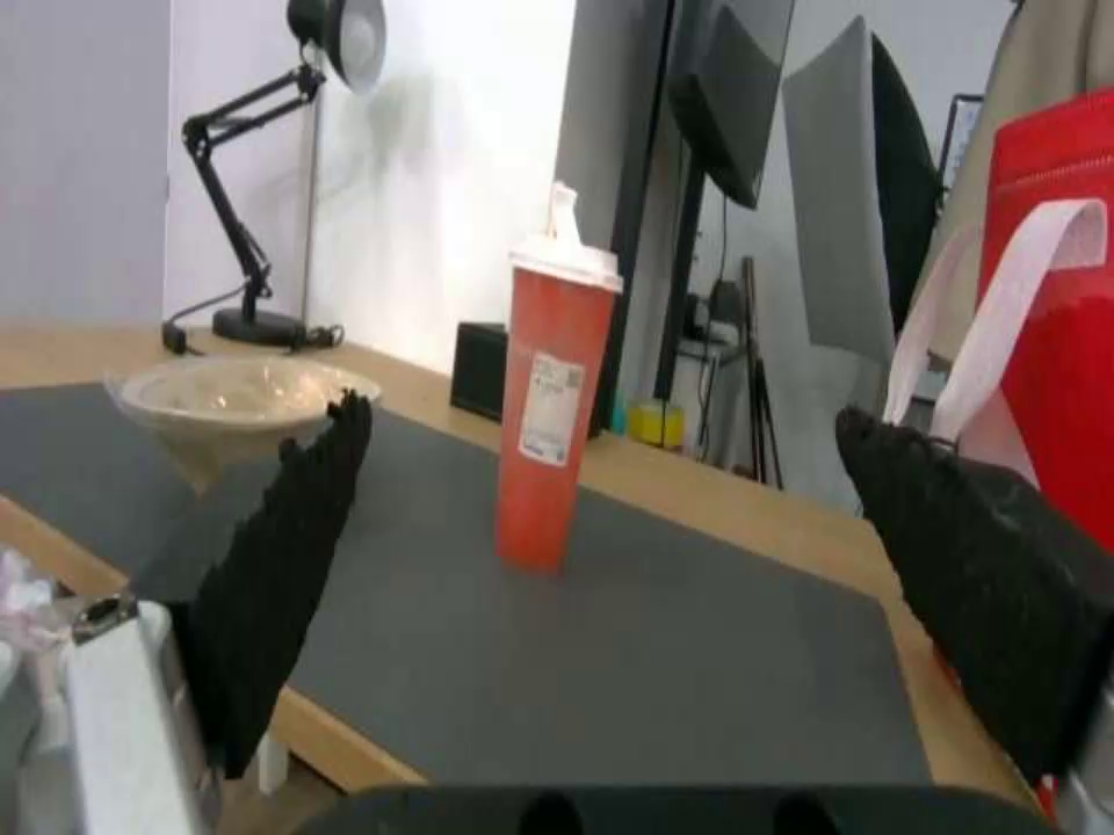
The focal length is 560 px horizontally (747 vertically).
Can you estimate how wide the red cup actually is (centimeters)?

6.7 cm

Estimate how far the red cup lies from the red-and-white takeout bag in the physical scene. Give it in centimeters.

27.4 cm

